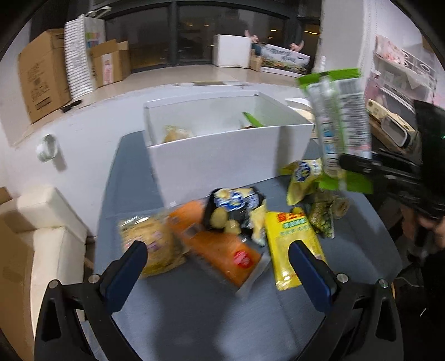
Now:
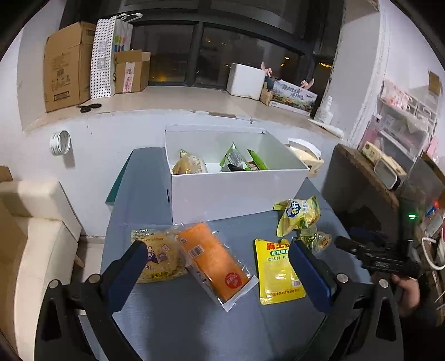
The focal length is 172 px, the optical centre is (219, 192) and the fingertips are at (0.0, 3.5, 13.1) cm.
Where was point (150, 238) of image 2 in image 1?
[140, 226]
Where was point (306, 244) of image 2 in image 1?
[323, 212]
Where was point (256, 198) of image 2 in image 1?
[258, 162]
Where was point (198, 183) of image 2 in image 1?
[184, 151]
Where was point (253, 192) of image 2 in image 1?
[253, 155]
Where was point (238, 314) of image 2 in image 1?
[253, 302]
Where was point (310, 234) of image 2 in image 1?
[326, 199]
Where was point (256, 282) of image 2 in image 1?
[269, 260]
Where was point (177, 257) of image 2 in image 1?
[172, 244]
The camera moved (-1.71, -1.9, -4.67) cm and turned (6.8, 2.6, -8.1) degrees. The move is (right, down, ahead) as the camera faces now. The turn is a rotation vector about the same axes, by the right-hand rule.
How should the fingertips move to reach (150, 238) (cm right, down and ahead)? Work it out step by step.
Same point in image 1: (140, 226)
Lens distortion: small
Without the rotation = (140, 226) rotated by (-6.8, -2.6, 8.1) degrees = (122, 236)
Parallax in x = 122 - 150 = -28 px
Pixels from centre = 122 - 219 = -97 px
Depth = (focal length · move right - pixels from centre · move ahead) / parallax = (172 · (-1.71) - (-97) · (-4.67)) / (-28) = (-294.12 - 452.99) / (-28) = -747.11 / (-28) = 26.7 cm
Right of the camera ≈ -11.8 cm
Down from the camera ≈ 7.9 cm
Offset = (right, down, depth) - fingertips = (-11.8, 7.9, 26.7) - (0.0, 3.5, 13.1) = (-11.8, 4.4, 13.6) cm
Would the fingertips close on that exact spot? no
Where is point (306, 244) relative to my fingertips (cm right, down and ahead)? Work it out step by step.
Same point in image 1: (323, 212)
Lens distortion: too large to triangulate
Depth by eye ≈ 28.1 cm
Right of the camera ≈ 16.4 cm
Down from the camera ≈ 9.7 cm
Offset = (right, down, depth) - fingertips = (16.4, 9.7, 28.1) - (0.0, 3.5, 13.1) = (16.4, 6.2, 15.0) cm
Would the fingertips close on that exact spot? no
